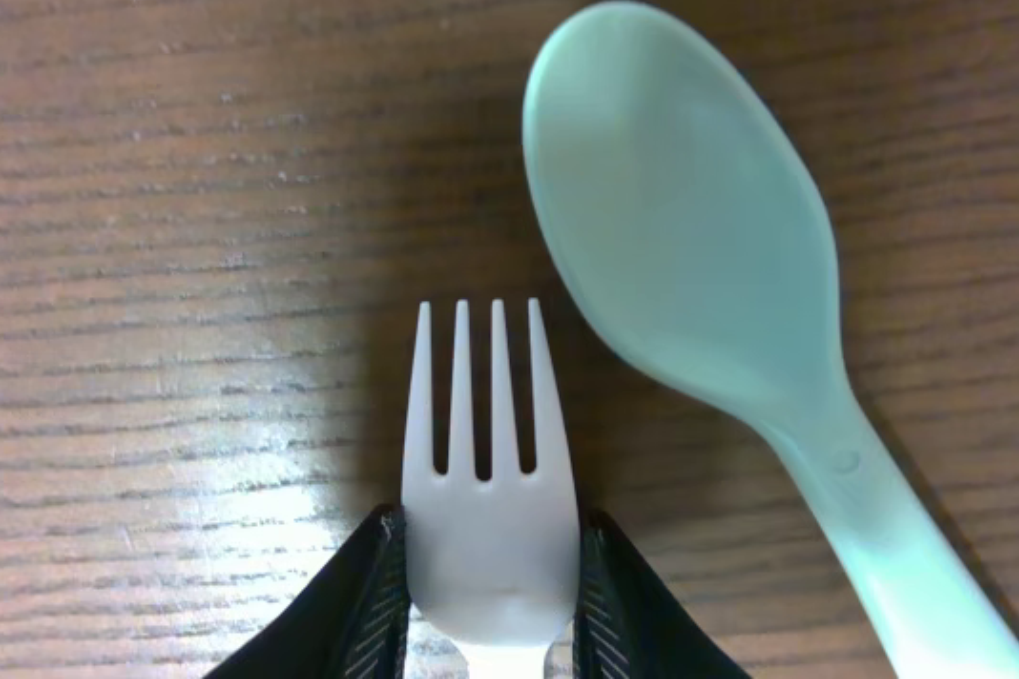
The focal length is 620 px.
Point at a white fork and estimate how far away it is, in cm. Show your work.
Pixel: (495, 536)
Edges: (403, 495), (572, 485)
Apparent span = √((572 - 403)² + (495 - 485)²) = 169 px
Physical span ≈ 2.5 cm
Distance = focal length · physical span / apparent span = 620 · 2.5 / 169 = 9.2 cm
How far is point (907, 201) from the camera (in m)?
0.084
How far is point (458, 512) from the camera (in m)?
0.090
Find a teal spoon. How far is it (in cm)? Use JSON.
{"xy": [680, 210], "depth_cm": 8.1}
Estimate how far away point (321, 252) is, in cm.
8.9
